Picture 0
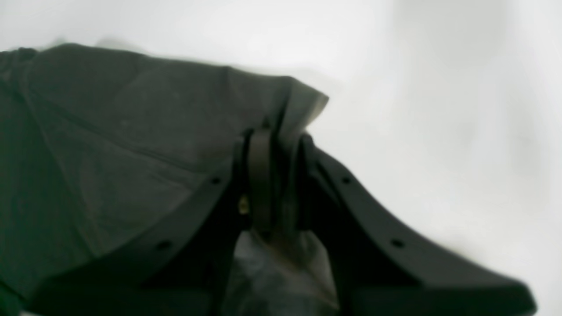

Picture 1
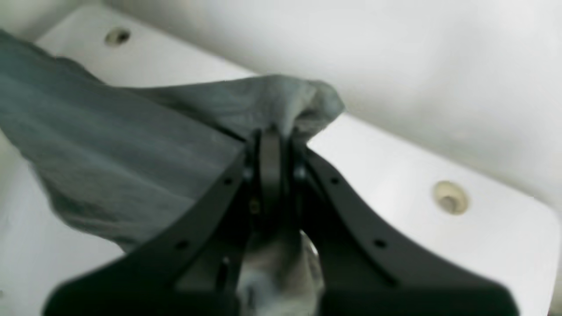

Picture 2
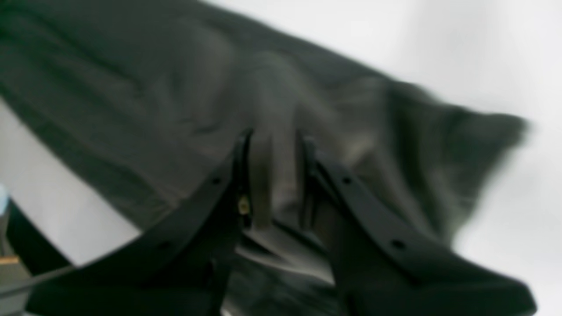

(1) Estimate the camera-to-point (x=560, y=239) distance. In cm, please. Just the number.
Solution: 15.8
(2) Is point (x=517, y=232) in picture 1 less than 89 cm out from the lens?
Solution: yes
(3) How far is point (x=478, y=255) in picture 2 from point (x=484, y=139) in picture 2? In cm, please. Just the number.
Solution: 8.2
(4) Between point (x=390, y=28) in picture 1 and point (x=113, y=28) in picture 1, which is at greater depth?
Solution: point (x=113, y=28) in picture 1
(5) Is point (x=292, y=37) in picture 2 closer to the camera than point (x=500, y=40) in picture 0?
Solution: no
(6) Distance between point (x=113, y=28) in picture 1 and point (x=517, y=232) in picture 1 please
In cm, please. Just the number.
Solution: 101.8
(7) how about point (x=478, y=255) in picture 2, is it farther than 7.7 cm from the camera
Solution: yes
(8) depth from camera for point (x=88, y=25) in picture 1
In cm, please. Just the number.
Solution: 64.3
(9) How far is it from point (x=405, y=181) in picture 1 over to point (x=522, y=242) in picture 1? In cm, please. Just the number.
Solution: 21.7
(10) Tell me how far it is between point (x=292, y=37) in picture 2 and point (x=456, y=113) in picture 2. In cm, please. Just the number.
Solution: 13.7
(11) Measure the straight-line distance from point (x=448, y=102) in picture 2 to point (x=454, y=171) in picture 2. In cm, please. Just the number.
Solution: 5.0
